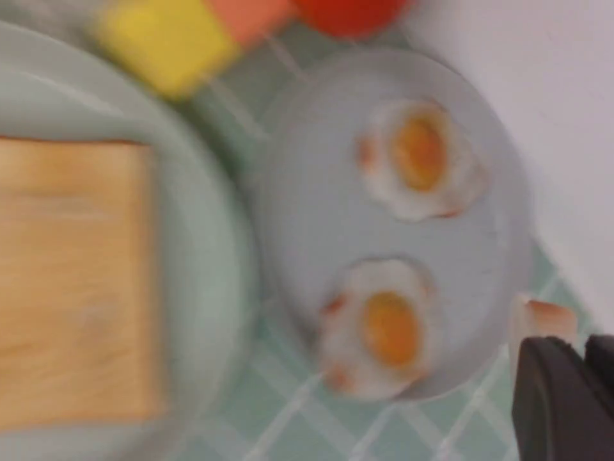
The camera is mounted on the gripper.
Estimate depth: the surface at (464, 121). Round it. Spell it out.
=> Thirty-four centimetres.
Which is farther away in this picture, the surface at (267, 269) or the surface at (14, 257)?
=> The surface at (267, 269).
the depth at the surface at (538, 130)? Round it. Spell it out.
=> Thirty-two centimetres.
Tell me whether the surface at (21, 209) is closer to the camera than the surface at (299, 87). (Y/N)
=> Y.
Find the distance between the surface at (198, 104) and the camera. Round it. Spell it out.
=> Twenty-six centimetres.
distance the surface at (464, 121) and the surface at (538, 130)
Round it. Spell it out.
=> Four centimetres.
